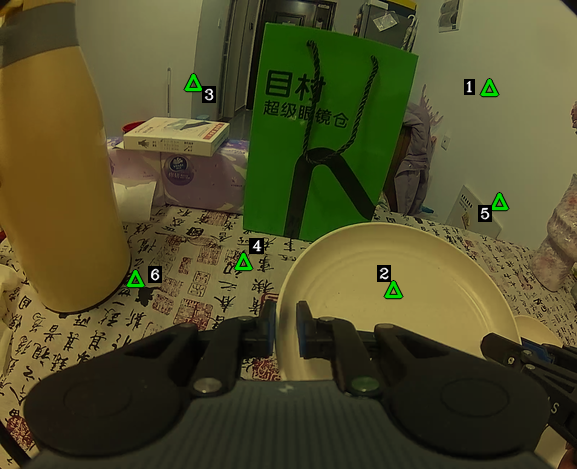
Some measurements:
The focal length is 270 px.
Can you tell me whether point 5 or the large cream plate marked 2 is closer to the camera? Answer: the large cream plate marked 2
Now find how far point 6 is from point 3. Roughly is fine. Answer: about 243cm
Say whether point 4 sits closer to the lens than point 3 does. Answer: yes
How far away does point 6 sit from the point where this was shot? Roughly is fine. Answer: about 27cm
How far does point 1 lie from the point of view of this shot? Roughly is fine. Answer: about 98cm
